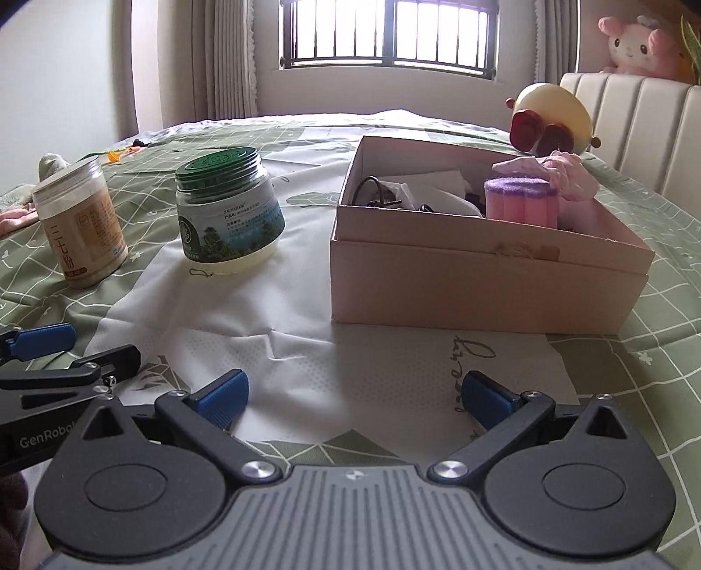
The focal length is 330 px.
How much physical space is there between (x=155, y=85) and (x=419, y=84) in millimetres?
1586

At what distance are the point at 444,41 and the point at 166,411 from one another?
7.511ft

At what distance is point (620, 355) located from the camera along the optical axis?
15.6cm

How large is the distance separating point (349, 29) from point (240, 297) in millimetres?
2208

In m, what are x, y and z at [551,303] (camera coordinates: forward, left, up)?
(0.162, -0.112, -0.004)

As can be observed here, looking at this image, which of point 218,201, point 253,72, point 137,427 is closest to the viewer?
point 137,427

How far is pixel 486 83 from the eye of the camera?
160.7cm

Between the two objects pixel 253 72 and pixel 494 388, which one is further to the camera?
pixel 253 72

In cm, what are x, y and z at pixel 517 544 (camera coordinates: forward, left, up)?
(3.5, -2.5, -3.9)

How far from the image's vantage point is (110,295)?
200 millimetres

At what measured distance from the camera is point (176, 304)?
0.195 metres

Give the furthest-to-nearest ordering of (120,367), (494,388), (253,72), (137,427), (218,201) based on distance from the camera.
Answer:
(253,72) → (218,201) → (120,367) → (494,388) → (137,427)

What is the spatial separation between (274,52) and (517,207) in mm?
2204

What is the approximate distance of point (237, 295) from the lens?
20.3 centimetres

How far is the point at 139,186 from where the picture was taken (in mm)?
394

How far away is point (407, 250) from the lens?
0.497 feet

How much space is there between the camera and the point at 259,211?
218mm

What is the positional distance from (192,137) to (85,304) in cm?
75.4

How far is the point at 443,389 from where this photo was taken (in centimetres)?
14.7

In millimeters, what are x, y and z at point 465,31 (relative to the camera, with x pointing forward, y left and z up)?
(1473, -698, 1675)

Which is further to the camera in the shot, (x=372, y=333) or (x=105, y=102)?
(x=105, y=102)

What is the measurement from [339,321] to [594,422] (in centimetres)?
13.8
